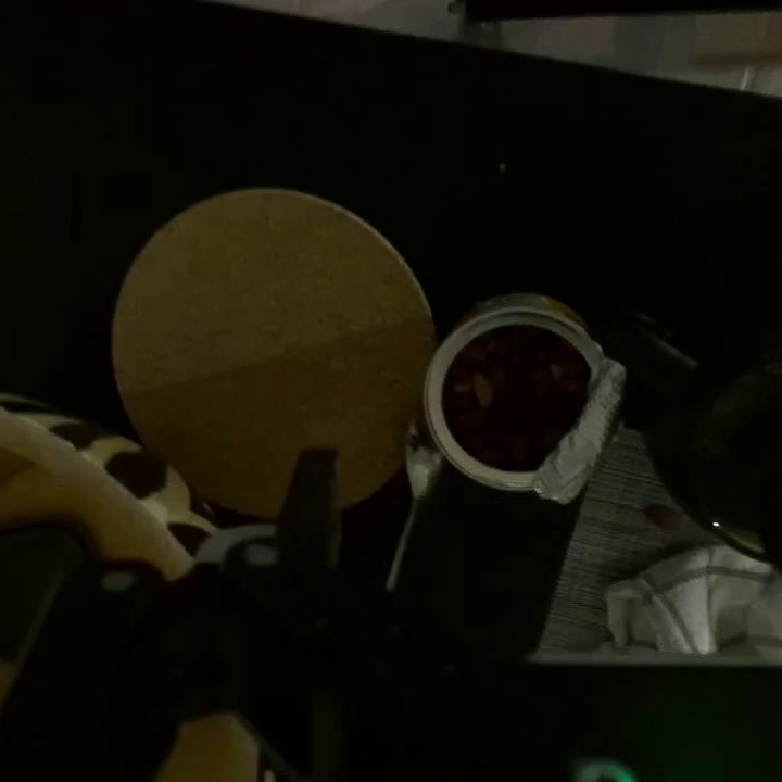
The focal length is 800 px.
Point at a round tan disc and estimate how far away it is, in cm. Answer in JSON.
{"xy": [270, 313], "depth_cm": 42.6}
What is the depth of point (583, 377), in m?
0.37
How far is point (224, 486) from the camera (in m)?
0.45
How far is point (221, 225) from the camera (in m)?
0.42
